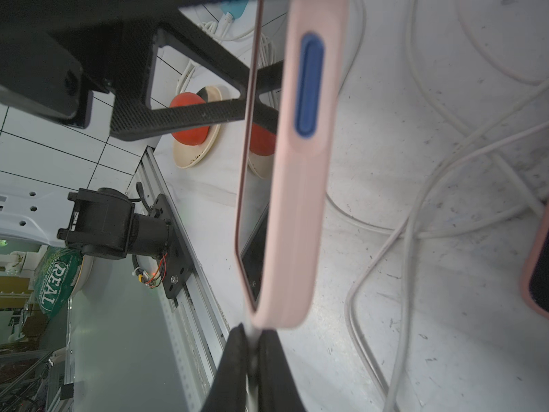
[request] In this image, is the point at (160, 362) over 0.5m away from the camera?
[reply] nope
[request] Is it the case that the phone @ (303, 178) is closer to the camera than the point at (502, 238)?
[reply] yep
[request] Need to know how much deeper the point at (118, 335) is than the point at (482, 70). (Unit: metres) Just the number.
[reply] 0.250
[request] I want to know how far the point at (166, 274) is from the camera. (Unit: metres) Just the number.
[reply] 0.361
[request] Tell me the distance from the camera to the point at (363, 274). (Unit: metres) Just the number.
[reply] 0.193
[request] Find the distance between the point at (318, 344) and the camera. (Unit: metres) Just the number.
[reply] 0.204
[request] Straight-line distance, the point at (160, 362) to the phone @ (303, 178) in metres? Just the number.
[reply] 0.404
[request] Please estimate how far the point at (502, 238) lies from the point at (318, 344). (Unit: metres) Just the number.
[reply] 0.146
